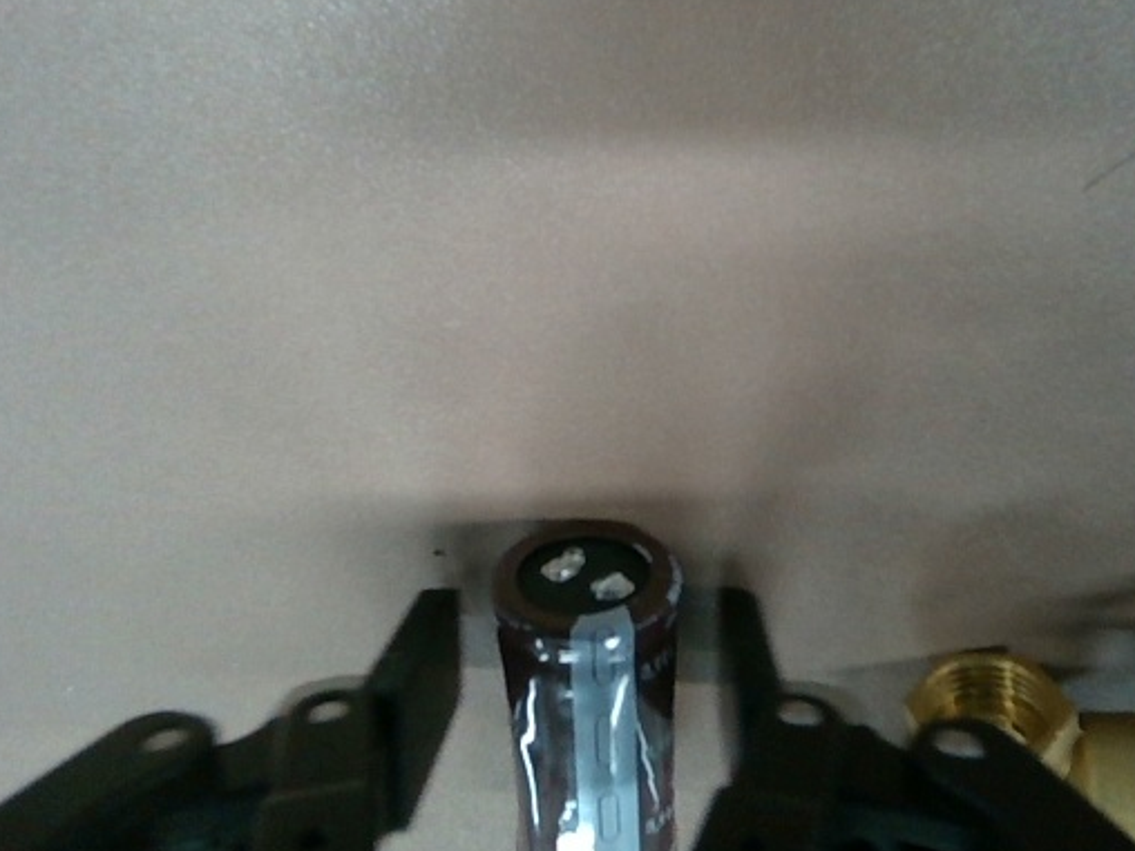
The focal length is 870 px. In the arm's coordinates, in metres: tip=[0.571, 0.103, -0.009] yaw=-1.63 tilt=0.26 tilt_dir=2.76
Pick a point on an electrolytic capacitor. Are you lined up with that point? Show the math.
Electrolytic capacitor: at (584, 691)
Going straight down, the gripper lands at: (585, 667)
Offset right in the picture ≈ 0.005 m
Offset up in the picture ≈ 0.021 m (measured in the arm's xy plane; from this camera angle, the point appears below the landing spot)
Picture right, in the arm's axes = (cos(yaw), sin(yaw)) = (cos(-1.63), sin(-1.63)) = (-0.059, -0.998)
Picture up, in the arm's axes = (-sin(yaw), cos(yaw)) = (0.998, -0.059)
Move = offset right * picture right + offset up * picture up = 0.005 * (-0.059, -0.998) + 0.021 * (0.998, -0.059) = (0.021, -0.006) m
Target = tip + move = (0.571, 0.103) + (0.021, -0.006) = (0.592, 0.097) m
Distance to move = sqrt(0.021^2 + (-0.006)^2) = 0.022 m
Lined up (within 0.02 m)? 0.022 >= 0.02, so no
